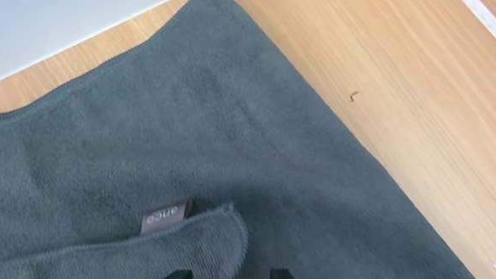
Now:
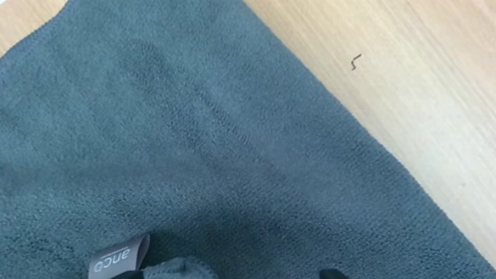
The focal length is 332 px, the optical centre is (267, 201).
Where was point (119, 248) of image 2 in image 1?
[169, 207]
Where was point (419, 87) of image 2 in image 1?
[397, 117]
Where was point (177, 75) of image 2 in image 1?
[225, 92]
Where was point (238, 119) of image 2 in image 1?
[266, 126]
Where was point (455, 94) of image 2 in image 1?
[423, 124]
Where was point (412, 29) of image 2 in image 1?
[394, 78]
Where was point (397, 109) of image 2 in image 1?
[381, 130]
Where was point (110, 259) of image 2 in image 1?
[161, 214]
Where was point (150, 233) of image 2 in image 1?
[192, 199]
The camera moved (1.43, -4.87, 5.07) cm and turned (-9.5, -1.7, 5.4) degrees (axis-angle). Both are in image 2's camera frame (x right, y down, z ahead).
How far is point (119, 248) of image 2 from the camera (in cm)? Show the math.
In image 1: (169, 207)
Lens distortion: small
Without the rotation = (169, 207) rotated by (9.5, 1.7, -5.4) degrees = (177, 161)
Parallax in y = 161 - 248 = -87 px
Pixels from centre = 161 - 201 = -40 px
Depth = (focal length * move down - pixels from centre * move ahead) / parallax = (332 * (-4.87) - (-40) * 5.07) / (-87) = (-1616.84 - (-202.8)) / (-87) = -1414.04 / (-87) = 16.3 cm
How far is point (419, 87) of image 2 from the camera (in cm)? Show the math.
In image 1: (397, 117)
Lens distortion: small
Without the rotation = (397, 117) rotated by (9.5, 1.7, -5.4) degrees = (405, 40)
Parallax in y = 40 - 87 = -47 px
Pixels from centre = 40 - 201 = -161 px
Depth = (focal length * move down - pixels from centre * move ahead) / parallax = (332 * (-4.87) - (-161) * 5.07) / (-47) = (-1616.84 - (-816.27)) / (-47) = -800.57 / (-47) = 17.0 cm
